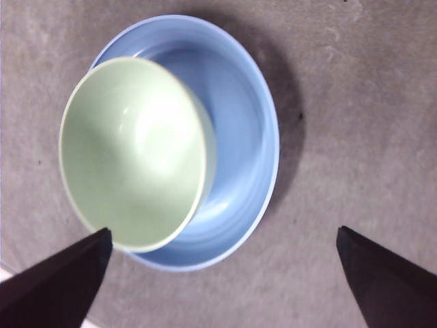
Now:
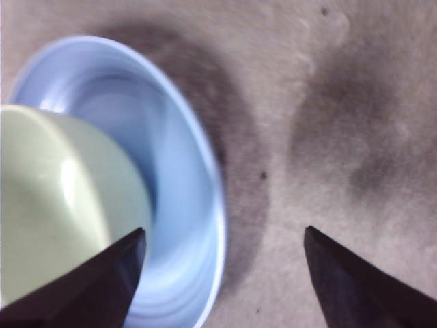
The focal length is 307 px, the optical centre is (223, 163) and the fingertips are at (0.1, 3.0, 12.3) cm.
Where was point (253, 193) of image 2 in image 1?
[292, 130]
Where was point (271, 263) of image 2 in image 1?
[305, 182]
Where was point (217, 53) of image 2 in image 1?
[266, 29]
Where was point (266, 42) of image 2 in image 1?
[304, 20]
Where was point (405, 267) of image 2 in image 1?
[403, 168]
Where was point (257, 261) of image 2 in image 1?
[294, 182]
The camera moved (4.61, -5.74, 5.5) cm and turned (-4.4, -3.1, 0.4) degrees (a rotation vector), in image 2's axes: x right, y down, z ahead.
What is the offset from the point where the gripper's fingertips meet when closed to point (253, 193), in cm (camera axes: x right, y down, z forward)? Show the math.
Same point in image 1: (292, 130)
Lens distortion: small
Without the rotation = (292, 130) rotated by (4.4, 3.1, -0.4) degrees = (310, 105)
Disparity in y = 105 - 193 = -88 px
Pixels from centre = 105 - 163 = -58 px
Depth = (focal length * move down - pixels from centre * move ahead) / disparity = (307 * (-5.74) - (-58) * 5.5) / (-88) = (-1762.18 - (-319)) / (-88) = -1443.18 / (-88) = 16.4 cm
Right of the camera = (x - centre x) * depth / focal length = (253 - 223) * 16.4 / 307 = 1.6 cm
Down from the camera = (y - centre y) * depth / focal length = (193 - 163) * 16.4 / 307 = 1.6 cm
Offset = (right, down, depth) - fingertips = (1.6, 1.6, 16.4) - (0.1, 3.0, 12.3) = (1.5, -1.4, 4.1) cm
Between the fingers? no
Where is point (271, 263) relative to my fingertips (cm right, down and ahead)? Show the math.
Same point in image 1: (305, 182)
Lens distortion: small
Without the rotation = (305, 182) rotated by (4.4, 3.1, -0.4) degrees = (323, 158)
Disparity in y = 158 - 263 = -105 px
Pixels from centre = 158 - 163 = -5 px
Depth = (focal length * move down - pixels from centre * move ahead) / disparity = (307 * (-5.74) - (-5) * 5.5) / (-105) = (-1762.18 - (-27.5)) / (-105) = -1734.68 / (-105) = 16.5 cm
Right of the camera = (x - centre x) * depth / focal length = (271 - 223) * 16.5 / 307 = 2.6 cm
Down from the camera = (y - centre y) * depth / focal length = (263 - 163) * 16.5 / 307 = 5.4 cm
Offset = (right, down, depth) - fingertips = (2.6, 5.4, 16.5) - (0.1, 3.0, 12.3) = (2.5, 2.4, 4.2) cm
Between the fingers? no
